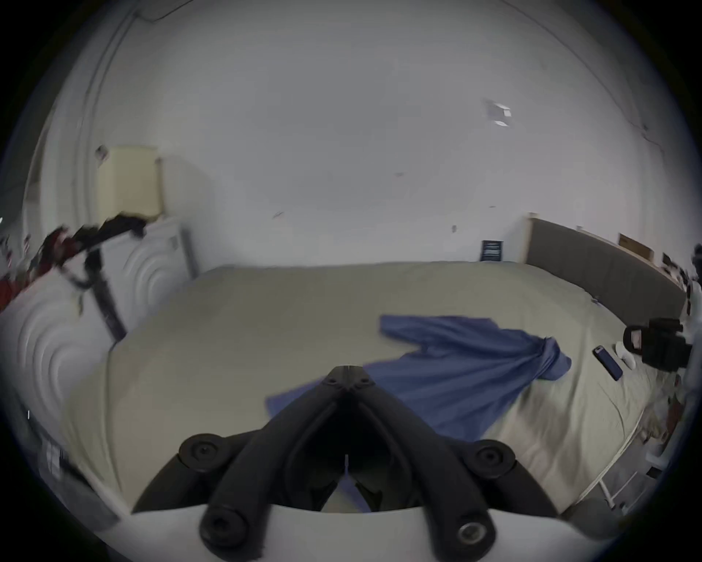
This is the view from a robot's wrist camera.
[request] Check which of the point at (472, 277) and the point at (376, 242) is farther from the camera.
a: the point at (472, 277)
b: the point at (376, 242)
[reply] b
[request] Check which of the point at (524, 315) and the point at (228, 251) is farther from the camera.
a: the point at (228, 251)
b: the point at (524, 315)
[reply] a
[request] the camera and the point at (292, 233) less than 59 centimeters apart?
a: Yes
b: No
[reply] b
